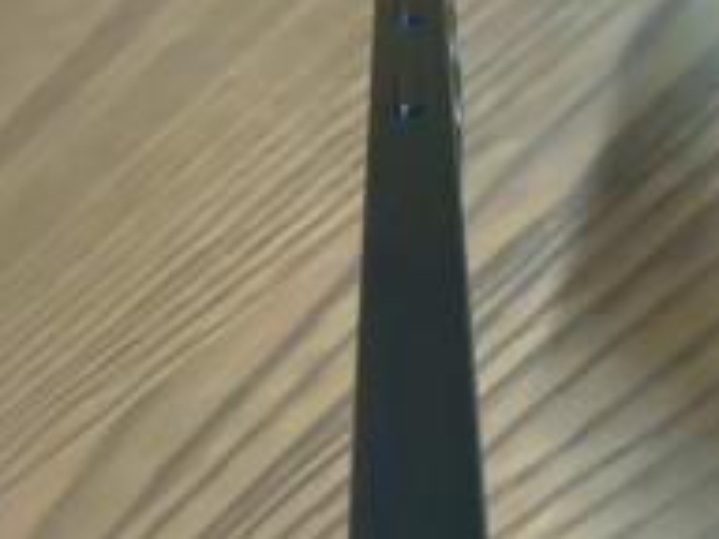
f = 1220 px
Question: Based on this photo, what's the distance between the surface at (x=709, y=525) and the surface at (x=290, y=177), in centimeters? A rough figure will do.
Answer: roughly 13 centimeters

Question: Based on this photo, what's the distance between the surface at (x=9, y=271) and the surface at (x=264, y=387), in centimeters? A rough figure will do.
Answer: roughly 10 centimeters

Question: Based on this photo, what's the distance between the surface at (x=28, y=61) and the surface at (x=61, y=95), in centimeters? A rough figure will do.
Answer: roughly 2 centimeters

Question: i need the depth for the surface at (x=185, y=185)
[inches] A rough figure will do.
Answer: roughly 13 inches

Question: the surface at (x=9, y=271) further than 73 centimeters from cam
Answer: nope

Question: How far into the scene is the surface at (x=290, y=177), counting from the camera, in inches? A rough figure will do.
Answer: roughly 12 inches

